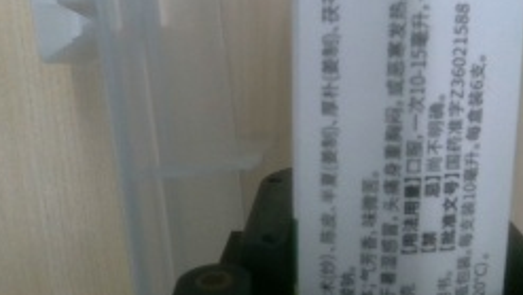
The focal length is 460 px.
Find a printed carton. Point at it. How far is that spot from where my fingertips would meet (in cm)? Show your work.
Where the fingertips would meet: at (357, 200), depth ≈ 11.2 cm
Printed carton: at (407, 162), depth ≈ 6.6 cm
Ahead = object depth - fingertip depth = 6.6 - 11.2 = -4.6 cm
Right of the fingertips ≈ 0.4 cm
Down from the fingertips ≈ -0.8 cm
Total distance = √(ahead² + right² + down²) = √((-4.6)² + 0.4² + (-0.8)²) = 4.7 cm
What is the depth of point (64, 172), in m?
0.181
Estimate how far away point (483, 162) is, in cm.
6.7
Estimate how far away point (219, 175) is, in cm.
18.5
